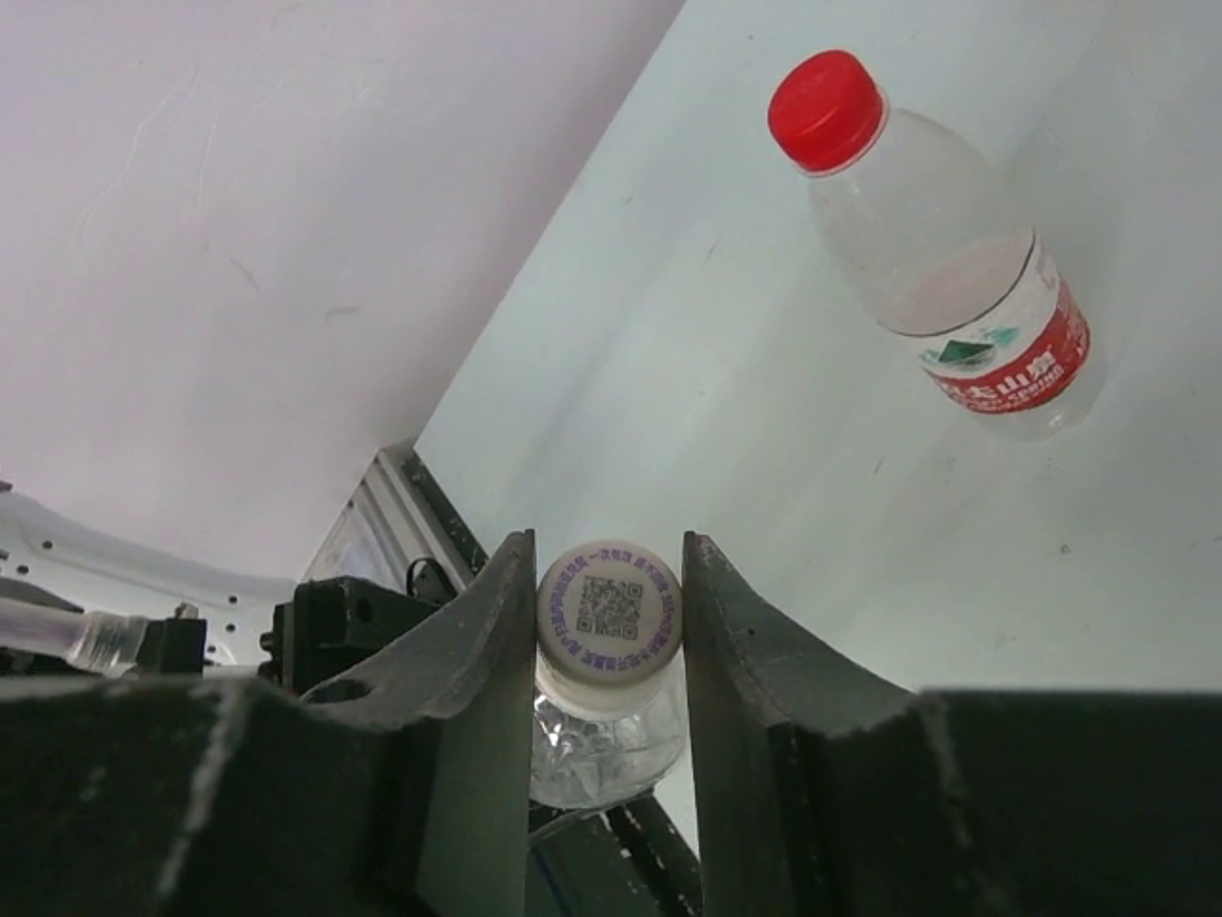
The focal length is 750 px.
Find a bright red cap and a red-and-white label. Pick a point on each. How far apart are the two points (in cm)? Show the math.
Bright red cap: pixel (825, 113), depth: about 21.5 cm
Red-and-white label: pixel (1003, 363), depth: about 29.7 cm
Offset across the image: about 11.2 cm
Depth offset = 29.7 - 21.5 = 8.2 cm
Straight-line distance = sqrt(offset across the image^2 + depth offset^2) = sqrt(11.2^2 + 8.2^2) = 13.9 cm
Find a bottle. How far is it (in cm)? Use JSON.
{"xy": [923, 228], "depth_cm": 24.5}
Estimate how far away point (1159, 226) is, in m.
0.359
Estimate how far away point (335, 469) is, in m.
0.837
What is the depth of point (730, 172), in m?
0.598
